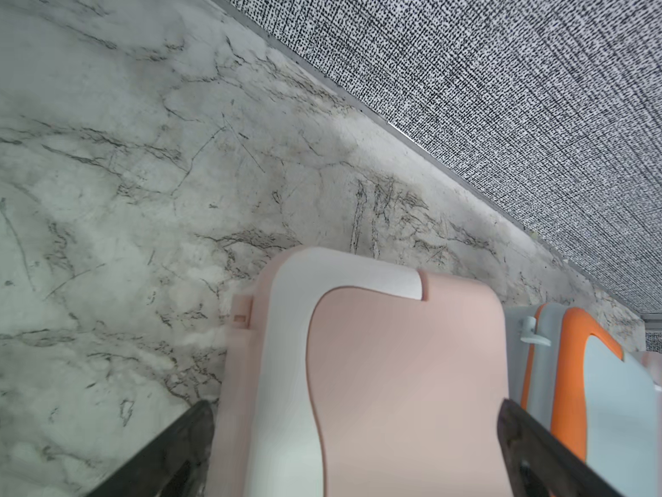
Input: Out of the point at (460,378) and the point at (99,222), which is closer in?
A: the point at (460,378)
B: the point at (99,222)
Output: A
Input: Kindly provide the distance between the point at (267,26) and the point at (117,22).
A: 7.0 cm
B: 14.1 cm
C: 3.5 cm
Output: B
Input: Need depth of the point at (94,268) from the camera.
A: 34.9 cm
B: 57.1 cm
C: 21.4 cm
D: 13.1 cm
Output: C
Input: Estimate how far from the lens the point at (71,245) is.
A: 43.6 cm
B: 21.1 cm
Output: B
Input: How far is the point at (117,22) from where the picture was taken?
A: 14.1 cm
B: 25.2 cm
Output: B
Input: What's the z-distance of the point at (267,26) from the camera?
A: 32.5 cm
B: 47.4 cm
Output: A
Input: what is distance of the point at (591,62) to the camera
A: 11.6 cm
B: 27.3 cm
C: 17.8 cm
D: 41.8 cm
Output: B
